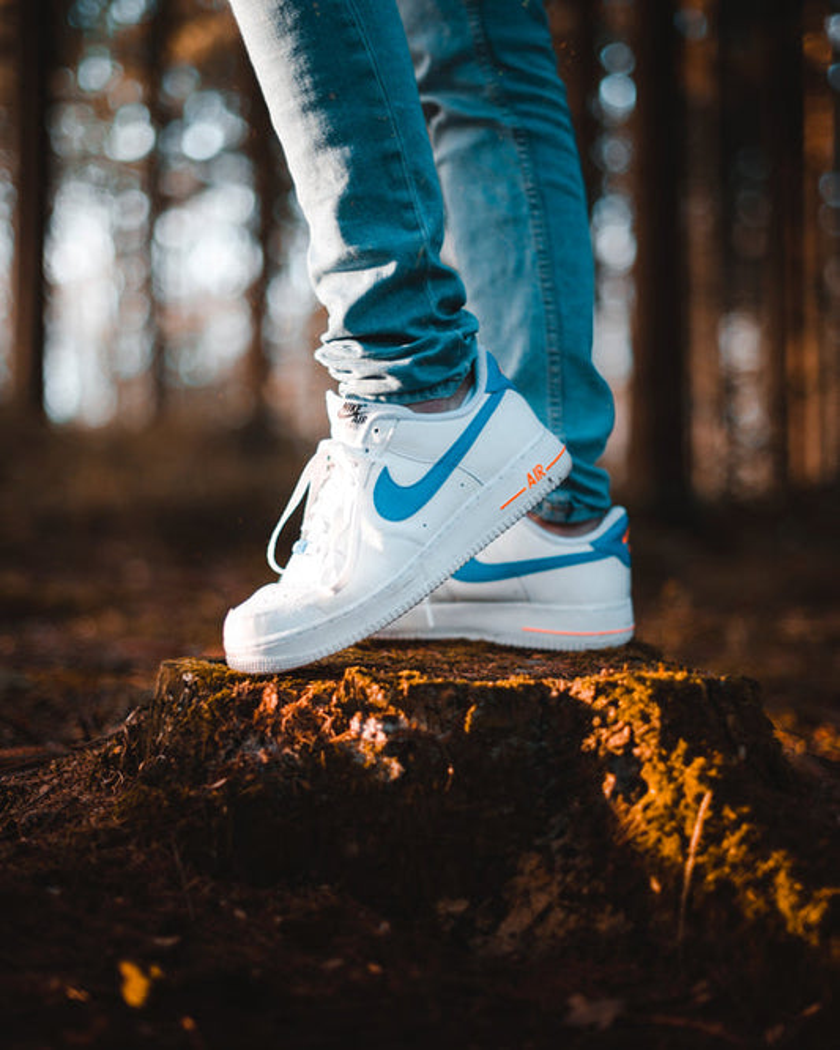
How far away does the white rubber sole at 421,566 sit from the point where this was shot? around 0.764 meters
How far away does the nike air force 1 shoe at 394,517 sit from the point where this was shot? around 0.767 meters
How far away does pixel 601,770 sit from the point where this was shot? around 0.660 meters
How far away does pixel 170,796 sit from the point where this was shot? around 0.683 meters
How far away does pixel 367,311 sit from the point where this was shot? around 0.731 meters
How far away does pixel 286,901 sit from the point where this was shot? around 0.645 meters
